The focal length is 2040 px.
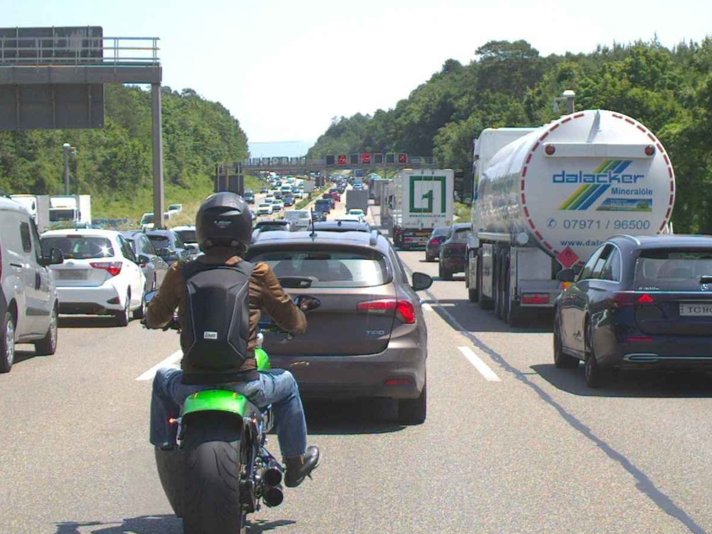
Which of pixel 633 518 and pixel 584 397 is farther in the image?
pixel 584 397

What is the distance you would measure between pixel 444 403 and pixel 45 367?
5877 mm

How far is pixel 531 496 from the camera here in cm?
1163

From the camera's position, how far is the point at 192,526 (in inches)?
353

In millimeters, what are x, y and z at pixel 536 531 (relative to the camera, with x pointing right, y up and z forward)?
(909, -1321, 10288)

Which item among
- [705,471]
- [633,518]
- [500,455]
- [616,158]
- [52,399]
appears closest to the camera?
[633,518]

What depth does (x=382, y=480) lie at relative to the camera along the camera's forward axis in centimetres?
1231

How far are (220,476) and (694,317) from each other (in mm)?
9986

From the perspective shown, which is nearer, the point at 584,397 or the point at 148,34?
the point at 584,397

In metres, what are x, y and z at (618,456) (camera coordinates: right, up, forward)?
(1.76, -1.26, 13.65)

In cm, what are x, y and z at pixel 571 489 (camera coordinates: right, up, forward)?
(125, -128, 1187)

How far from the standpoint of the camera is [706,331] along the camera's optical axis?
18272 mm

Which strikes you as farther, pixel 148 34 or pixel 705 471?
pixel 148 34

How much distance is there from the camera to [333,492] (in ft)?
38.0

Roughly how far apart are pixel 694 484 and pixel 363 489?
2.00 metres

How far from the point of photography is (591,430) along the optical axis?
50.9 ft

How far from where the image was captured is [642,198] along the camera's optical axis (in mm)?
30600

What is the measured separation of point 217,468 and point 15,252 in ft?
39.9

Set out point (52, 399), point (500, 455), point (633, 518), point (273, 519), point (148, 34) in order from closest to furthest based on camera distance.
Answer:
1. point (273, 519)
2. point (633, 518)
3. point (500, 455)
4. point (52, 399)
5. point (148, 34)

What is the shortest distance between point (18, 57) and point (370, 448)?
2668 inches

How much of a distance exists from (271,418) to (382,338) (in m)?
5.20

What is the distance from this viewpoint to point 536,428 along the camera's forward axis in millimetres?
15478

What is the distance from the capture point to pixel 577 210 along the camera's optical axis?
30714 millimetres
